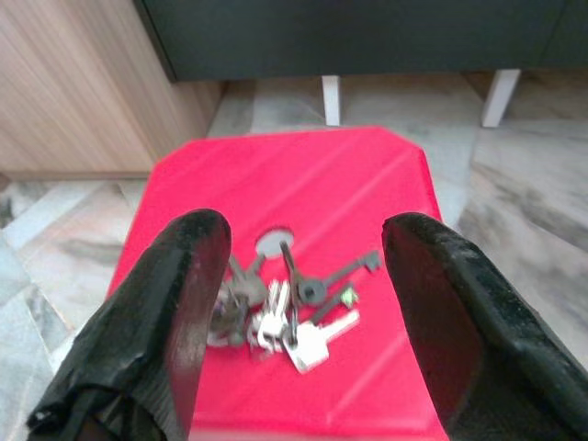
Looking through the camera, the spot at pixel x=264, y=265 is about 26.8 cm away.
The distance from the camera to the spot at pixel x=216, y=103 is 106.9 cm.
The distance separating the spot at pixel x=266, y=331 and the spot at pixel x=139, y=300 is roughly 16.9 cm.
